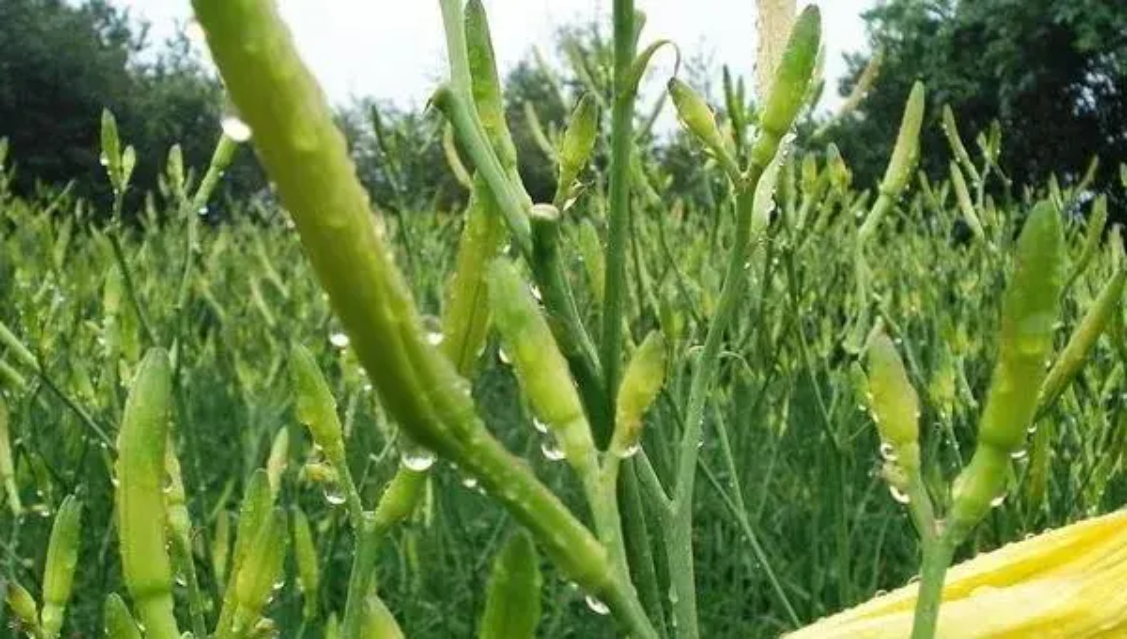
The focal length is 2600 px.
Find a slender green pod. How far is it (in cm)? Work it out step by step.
Location: (1015, 367)
Edges: (958, 540), (1052, 205)
Size in the image = sqrt((1052 - 958)^2 + (540 - 205)^2) = 348 px
Real size ≈ 8.5 cm
Depth = focal length * real size / size in the image = 2600 * 8.5 / 348 = 63.5 cm
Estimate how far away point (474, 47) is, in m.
0.832
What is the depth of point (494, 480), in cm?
57.0
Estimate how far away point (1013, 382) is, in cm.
64.3
